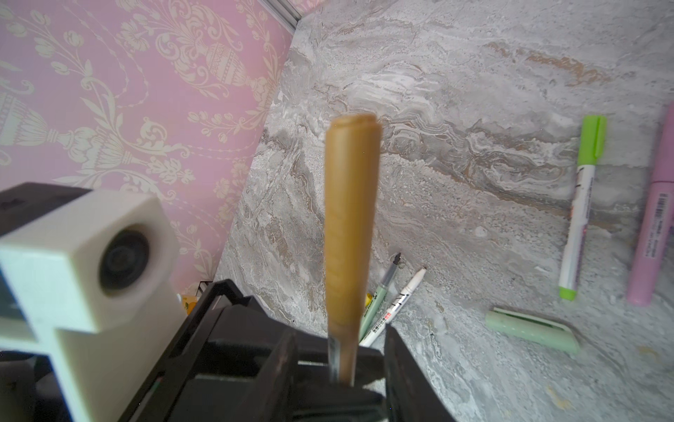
Which way, left or right, should you tell someone standing in front of the camera and facing it to turn so the lime cap at [593, 132] is straight ahead?
Left
With depth measured from the camera, does `depth(the pale green pen at [380, 295]) > depth(the lime cap at [593, 132])` hold?
Yes
To avoid crossing, the arm entering from the image's left edge should take which object, the lime cap at [593, 132] or the pale green pen at [380, 295]?
The pale green pen
Suppose a check flags an error unless the pale green pen at [380, 295] sits left of the gripper from the camera's view. Would the check pass?
No
